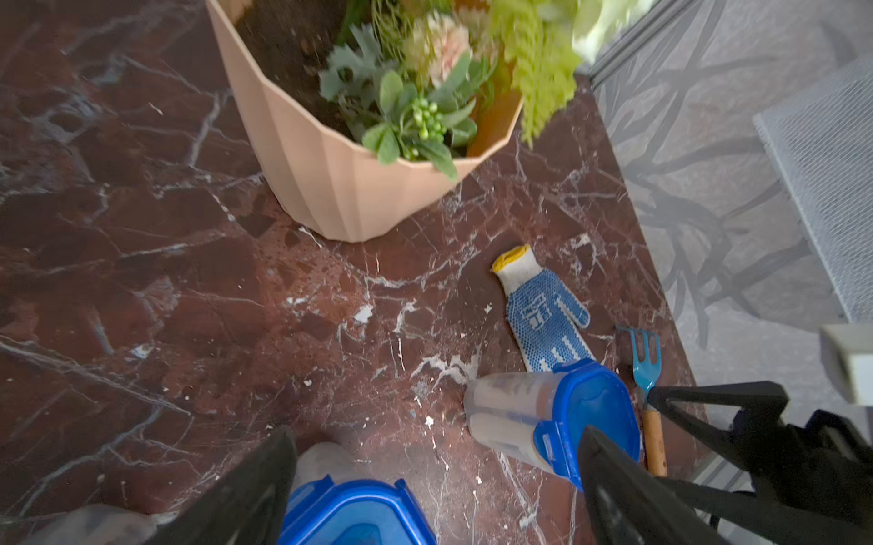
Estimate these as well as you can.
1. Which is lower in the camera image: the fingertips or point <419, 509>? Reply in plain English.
In the camera image, point <419, 509> appears lower than the fingertips.
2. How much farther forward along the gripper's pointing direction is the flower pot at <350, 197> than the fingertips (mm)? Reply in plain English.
Along the gripper's pointing direction, the flower pot at <350, 197> lies ahead of the fingertips by 137 mm.
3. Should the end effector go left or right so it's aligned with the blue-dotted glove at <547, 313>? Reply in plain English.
Compared with the jaws, the blue-dotted glove at <547, 313> is off to the right.
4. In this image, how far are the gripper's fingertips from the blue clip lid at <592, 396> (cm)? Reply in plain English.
Straight-line range from the fingertips to the blue clip lid at <592, 396>: 18.7 cm.
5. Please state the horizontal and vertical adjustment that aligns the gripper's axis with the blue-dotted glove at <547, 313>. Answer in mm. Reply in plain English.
The alignment correction needed for the blue-dotted glove at <547, 313> in the gripper's own frame is 158 mm to the right and 152 mm down.
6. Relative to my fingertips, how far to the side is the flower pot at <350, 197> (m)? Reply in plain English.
The lateral shift required before the jaws line up with the flower pot at <350, 197> is 0.055 m to the left.
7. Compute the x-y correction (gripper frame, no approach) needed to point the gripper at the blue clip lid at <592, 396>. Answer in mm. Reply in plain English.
To line the gripper up with the blue clip lid at <592, 396> in its own frame, it should move 121 mm to the right and 96 mm down.
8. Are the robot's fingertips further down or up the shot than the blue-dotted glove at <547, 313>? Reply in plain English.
The robot's fingertips are further down in the shot.
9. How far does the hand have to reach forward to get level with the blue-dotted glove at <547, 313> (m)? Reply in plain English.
Depth-wise, along the approach, the blue-dotted glove at <547, 313> lies in front of the fingers by 0.293 m.
